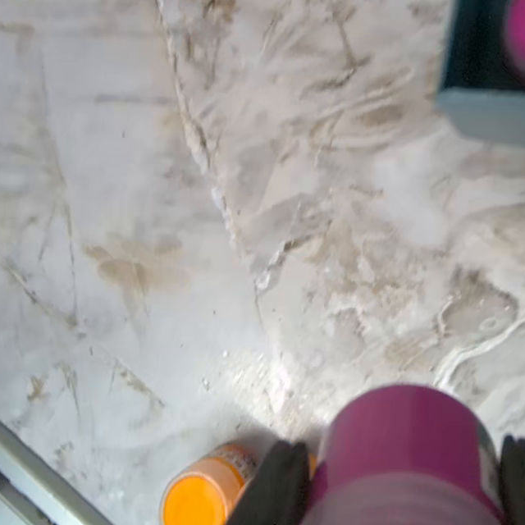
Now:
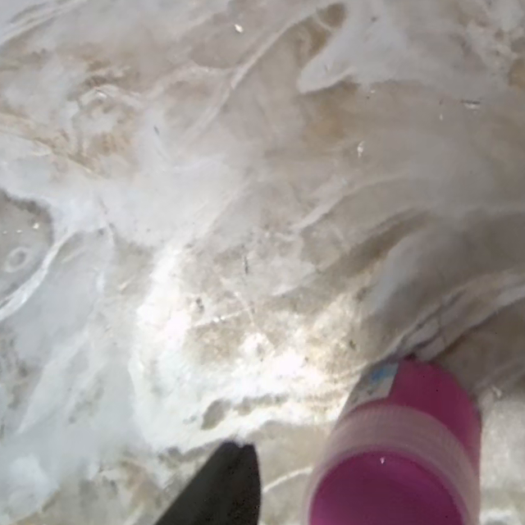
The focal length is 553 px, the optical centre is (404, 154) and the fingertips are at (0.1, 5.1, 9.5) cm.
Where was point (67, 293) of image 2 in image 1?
[517, 352]
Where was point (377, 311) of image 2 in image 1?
out of view
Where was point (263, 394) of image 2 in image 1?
out of view
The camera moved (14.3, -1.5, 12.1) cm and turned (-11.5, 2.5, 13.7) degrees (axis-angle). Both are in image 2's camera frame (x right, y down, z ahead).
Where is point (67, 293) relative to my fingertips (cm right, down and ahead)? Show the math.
In image 1: (517, 352)
Lens distortion: small
With the camera's turn undone = (517, 352) rotated by (11.5, -2.5, -13.7) degrees = (516, 206)
Parallax in x = 516 - 67 = 449 px
Pixels from centre = 516 - 404 = 112 px
Depth = (focal length * move right - pixels from centre * move ahead) / parallax = (553 * 14.3 - 112 * 12.1) / 449 = (7907.9 - 1355.2) / 449 = 6552.7 / 449 = 14.6 cm
Right of the camera: about -8.9 cm
Down from the camera: about 3.4 cm
Offset = (right, down, depth) - fingertips = (-8.9, 3.4, 14.6) - (0.1, 5.1, 9.5) = (-9.0, -1.7, 5.1) cm
Would closing now pinch that exact spot? no
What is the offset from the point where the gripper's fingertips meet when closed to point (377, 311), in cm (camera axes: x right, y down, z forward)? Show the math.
In image 1: out of view, so can't triangulate
Depth by eye: about 13.4 cm
Right of the camera: about -0.6 cm
Down from the camera: about 3.5 cm
Offset = (right, down, depth) - fingertips = (-0.6, 3.5, 13.4) - (0.1, 5.1, 9.5) = (-0.7, -1.6, 3.9) cm
Would closing now pinch that exact spot? no
